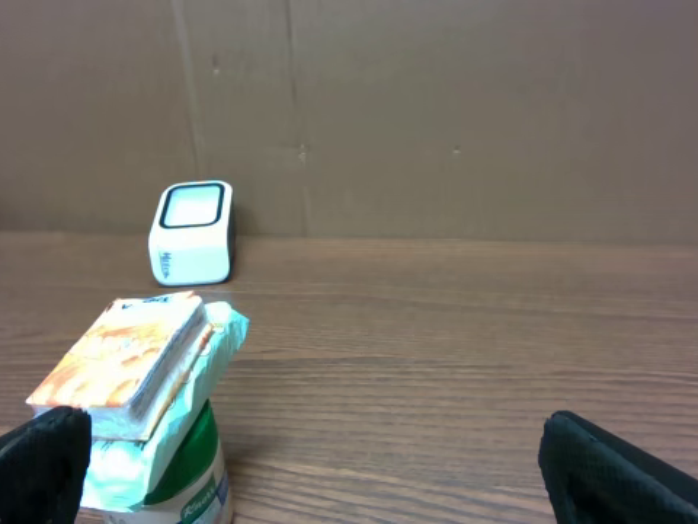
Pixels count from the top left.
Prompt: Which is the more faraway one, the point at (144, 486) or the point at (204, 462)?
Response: Farther: the point at (204, 462)

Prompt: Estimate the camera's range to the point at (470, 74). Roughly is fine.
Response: Somewhere near 53 centimeters.

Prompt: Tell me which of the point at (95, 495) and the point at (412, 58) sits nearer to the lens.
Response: Should be the point at (95, 495).

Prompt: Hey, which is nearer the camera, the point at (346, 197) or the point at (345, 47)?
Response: the point at (345, 47)

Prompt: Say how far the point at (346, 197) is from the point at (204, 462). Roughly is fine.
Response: About 44 centimeters.

